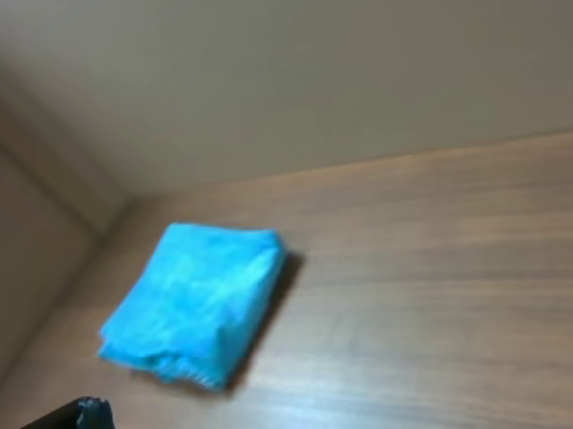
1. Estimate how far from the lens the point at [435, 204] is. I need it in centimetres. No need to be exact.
68
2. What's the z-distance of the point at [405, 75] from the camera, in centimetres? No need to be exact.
66
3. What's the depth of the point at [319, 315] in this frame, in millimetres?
653
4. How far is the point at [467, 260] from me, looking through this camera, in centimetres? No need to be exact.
58
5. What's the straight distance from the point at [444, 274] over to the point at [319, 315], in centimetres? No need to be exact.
16
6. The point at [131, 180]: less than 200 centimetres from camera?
yes
